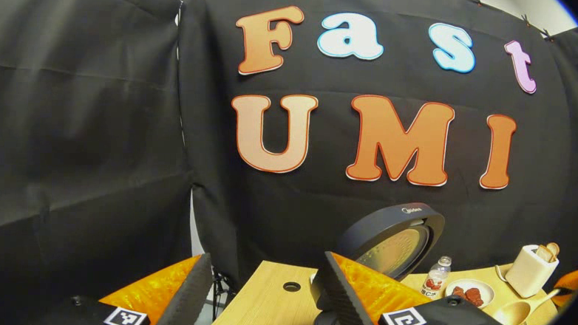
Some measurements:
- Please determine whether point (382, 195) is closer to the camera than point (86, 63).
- No
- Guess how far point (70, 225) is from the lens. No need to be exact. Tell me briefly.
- The depth is 37 centimetres.
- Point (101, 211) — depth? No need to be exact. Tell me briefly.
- Close to 48 centimetres.
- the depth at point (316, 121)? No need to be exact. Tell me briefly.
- 78 centimetres, roughly.
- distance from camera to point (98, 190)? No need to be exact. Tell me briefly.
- Approximately 48 centimetres.
